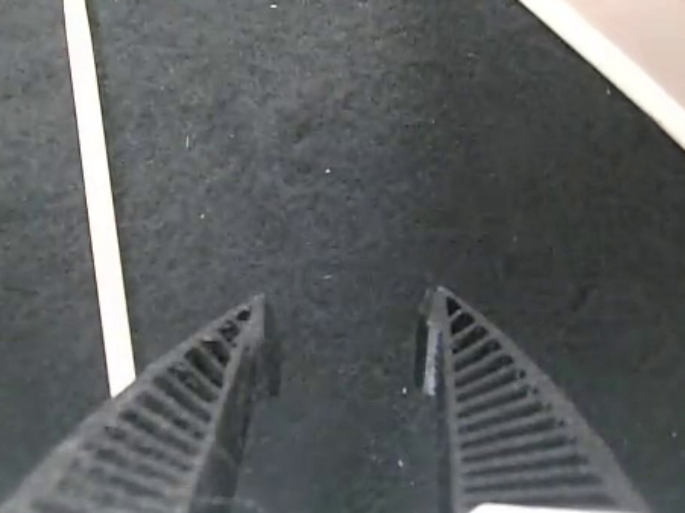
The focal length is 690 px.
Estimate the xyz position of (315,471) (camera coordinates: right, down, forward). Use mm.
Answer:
(-6, 49, 159)

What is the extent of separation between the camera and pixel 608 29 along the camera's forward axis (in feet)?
0.626

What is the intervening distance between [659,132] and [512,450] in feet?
0.444

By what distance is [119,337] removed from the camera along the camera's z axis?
0.158m

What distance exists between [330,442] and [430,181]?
0.070m

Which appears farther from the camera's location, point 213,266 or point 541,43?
point 541,43

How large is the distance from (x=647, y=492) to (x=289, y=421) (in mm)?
88

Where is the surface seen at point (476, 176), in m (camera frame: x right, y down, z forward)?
(0.035, -0.021, 0.182)

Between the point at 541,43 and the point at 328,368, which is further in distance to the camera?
the point at 541,43

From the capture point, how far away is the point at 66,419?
0.153 metres

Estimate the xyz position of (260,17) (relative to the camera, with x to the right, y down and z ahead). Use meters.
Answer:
(-0.022, -0.064, 0.183)

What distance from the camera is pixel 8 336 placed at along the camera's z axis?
0.155 m

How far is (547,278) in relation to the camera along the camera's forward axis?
0.179 meters

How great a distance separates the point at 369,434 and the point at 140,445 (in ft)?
0.259

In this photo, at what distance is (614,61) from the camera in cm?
19.5

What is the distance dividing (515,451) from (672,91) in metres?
0.140

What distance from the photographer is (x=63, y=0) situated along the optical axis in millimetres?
174

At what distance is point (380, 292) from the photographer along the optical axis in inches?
6.73

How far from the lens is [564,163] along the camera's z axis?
188 millimetres
